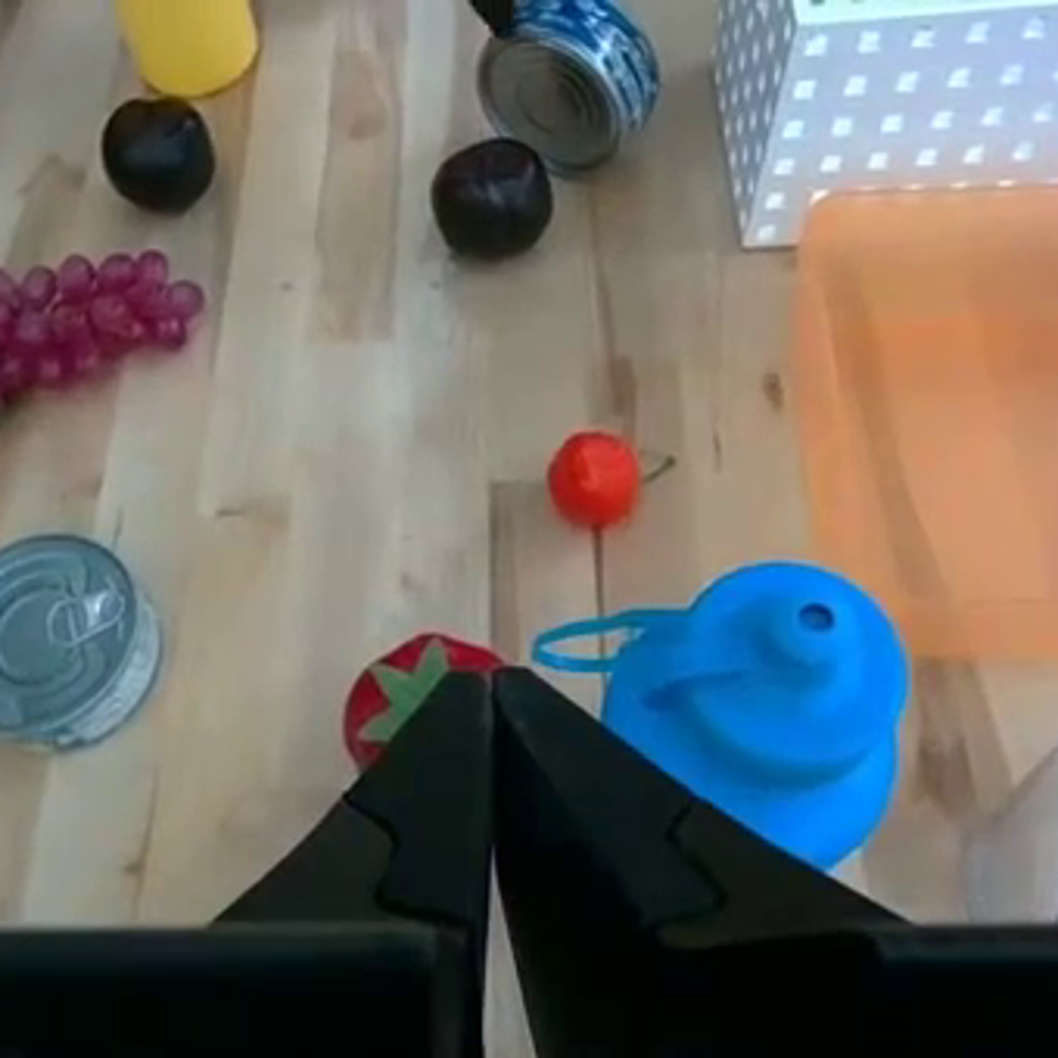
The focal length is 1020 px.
1. How far off is the small red fruit at 595,465 from whoever took this picture (inches)? Round it. Just the number.
16
2. How far off is the white perforated tray at 882,91 from whoever took this picture (inches)? Round it. Just the number.
16
3. How far off is the blue bottle at 757,679 from whoever took this picture (inches)? Round it. Just the number.
8
4. Can the hand, opened 0.83 in, get around the small red fruit at 595,465? Yes or no?
No
